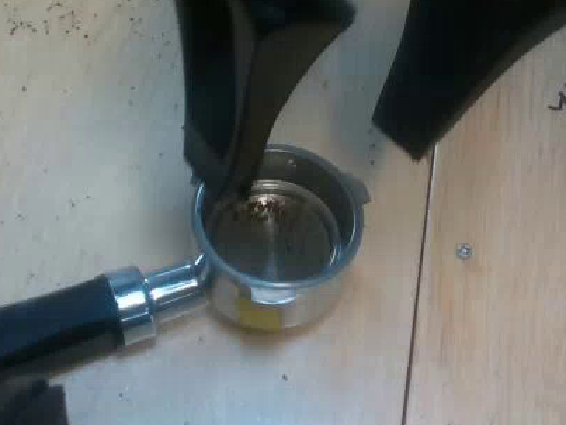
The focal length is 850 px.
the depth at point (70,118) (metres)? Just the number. 0.348
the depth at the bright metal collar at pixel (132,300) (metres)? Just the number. 0.289
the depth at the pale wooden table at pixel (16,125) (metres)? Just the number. 0.345
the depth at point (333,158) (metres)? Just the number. 0.346
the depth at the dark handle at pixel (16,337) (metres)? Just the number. 0.278
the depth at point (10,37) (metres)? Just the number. 0.365
